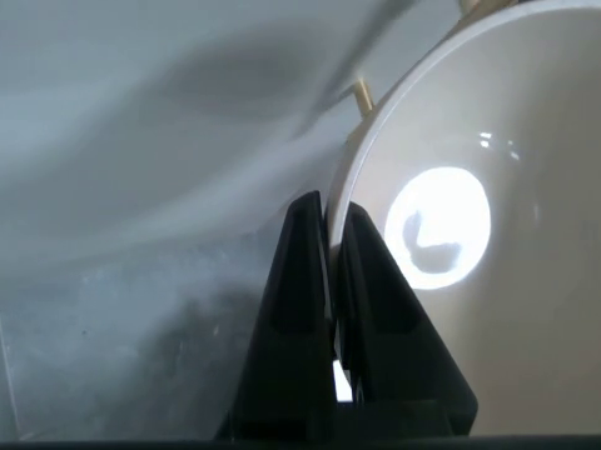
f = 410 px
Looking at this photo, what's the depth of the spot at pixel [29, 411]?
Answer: Around 61.5 centimeters
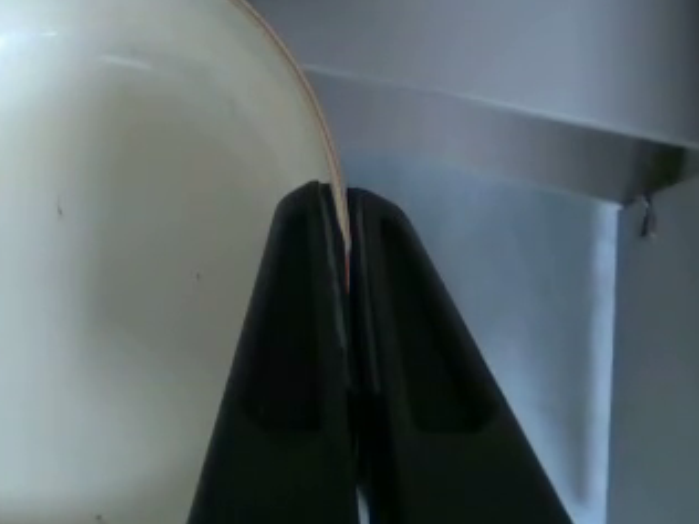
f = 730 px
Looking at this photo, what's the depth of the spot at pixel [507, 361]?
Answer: Around 92.0 centimeters
